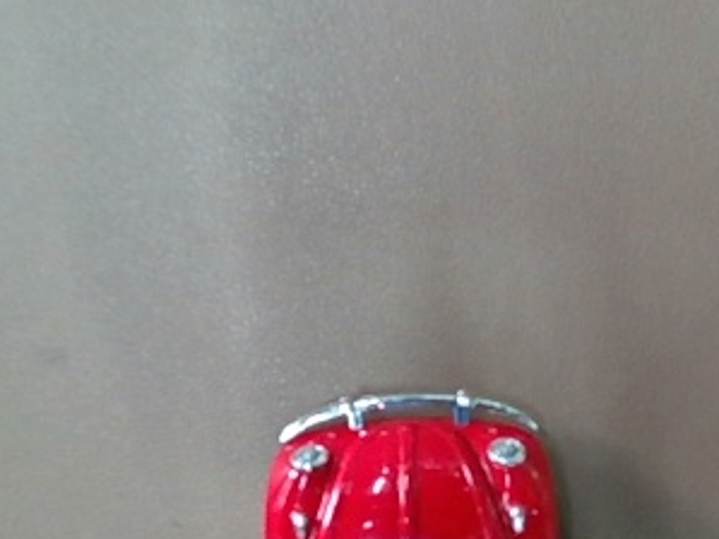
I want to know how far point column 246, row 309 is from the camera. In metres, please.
0.168 metres
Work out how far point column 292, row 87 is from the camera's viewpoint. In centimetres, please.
16.7 centimetres
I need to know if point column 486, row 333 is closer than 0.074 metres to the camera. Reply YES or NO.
NO
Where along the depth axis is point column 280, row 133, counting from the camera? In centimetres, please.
16.8 centimetres
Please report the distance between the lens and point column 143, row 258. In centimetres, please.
17.0 centimetres
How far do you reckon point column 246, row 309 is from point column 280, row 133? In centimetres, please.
3.1 centimetres
